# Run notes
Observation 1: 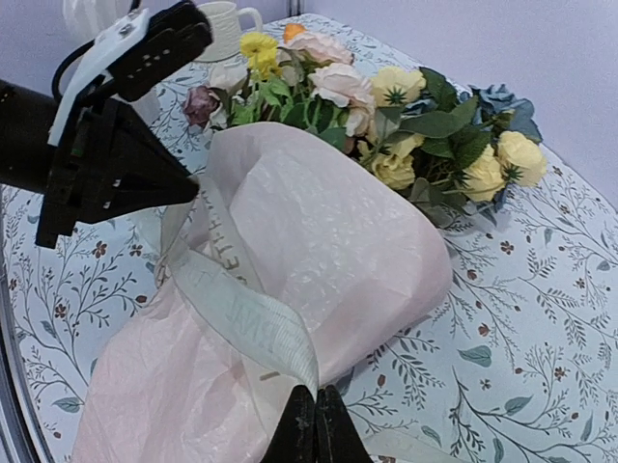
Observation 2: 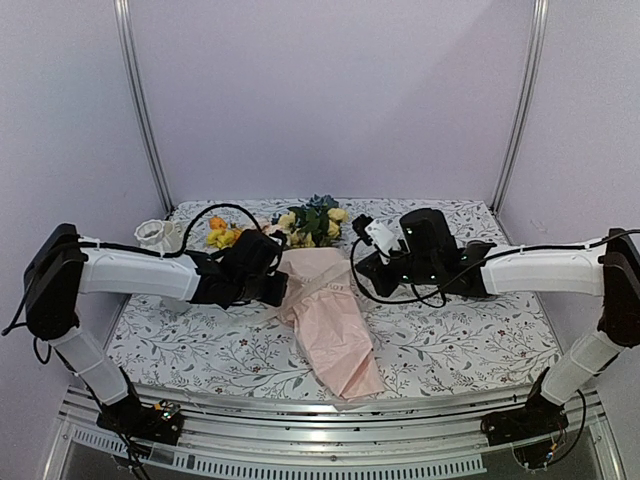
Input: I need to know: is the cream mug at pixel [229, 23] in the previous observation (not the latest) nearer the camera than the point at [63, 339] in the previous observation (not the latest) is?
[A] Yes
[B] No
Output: [B] No
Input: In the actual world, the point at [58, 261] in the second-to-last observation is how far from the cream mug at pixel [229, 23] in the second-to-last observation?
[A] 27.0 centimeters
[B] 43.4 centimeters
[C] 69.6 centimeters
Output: [B] 43.4 centimeters
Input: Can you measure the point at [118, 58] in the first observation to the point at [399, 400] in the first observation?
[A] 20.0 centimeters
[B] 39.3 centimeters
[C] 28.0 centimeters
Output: [C] 28.0 centimeters
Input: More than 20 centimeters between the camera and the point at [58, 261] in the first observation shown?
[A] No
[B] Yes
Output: [B] Yes
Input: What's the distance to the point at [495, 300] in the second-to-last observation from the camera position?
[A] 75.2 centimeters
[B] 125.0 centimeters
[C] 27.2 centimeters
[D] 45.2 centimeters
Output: [C] 27.2 centimeters
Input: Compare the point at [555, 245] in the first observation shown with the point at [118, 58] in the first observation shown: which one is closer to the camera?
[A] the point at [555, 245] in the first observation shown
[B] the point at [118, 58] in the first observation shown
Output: [B] the point at [118, 58] in the first observation shown
